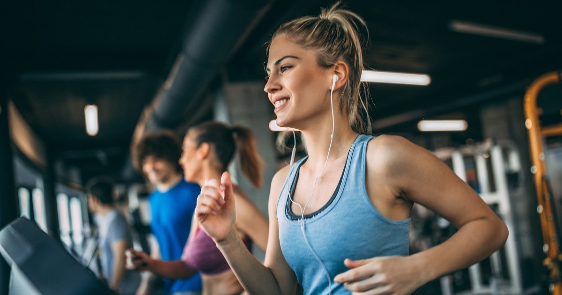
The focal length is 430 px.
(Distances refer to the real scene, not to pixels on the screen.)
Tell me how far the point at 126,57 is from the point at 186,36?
2195mm

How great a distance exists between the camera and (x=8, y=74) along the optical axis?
523cm

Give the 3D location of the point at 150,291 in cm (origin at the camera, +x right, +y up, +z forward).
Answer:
(-81, -89, 268)

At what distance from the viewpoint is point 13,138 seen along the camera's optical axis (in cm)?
650

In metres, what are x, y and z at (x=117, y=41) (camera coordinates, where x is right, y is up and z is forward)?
(-2.04, 1.33, 5.42)

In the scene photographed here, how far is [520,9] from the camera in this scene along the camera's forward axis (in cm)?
527

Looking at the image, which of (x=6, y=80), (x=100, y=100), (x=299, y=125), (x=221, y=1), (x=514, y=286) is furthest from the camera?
(x=100, y=100)

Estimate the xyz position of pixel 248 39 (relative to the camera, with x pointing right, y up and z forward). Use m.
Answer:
(-0.37, 1.23, 4.92)

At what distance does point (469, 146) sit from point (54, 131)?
29.6 ft

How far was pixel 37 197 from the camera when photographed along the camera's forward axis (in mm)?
10250

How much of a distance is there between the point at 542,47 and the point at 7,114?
743 cm

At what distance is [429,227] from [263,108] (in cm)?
321

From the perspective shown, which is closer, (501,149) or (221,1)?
(221,1)

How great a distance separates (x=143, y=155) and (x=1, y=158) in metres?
2.46

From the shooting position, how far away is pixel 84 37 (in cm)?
518

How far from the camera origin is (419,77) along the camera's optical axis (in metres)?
7.60

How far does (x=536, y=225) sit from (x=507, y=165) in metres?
1.35

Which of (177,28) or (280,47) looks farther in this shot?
(177,28)

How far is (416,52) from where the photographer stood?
6.57m

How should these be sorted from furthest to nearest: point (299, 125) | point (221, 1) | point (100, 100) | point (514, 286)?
point (100, 100), point (514, 286), point (221, 1), point (299, 125)

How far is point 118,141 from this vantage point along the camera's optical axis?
1227cm

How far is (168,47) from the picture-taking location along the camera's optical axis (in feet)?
19.0
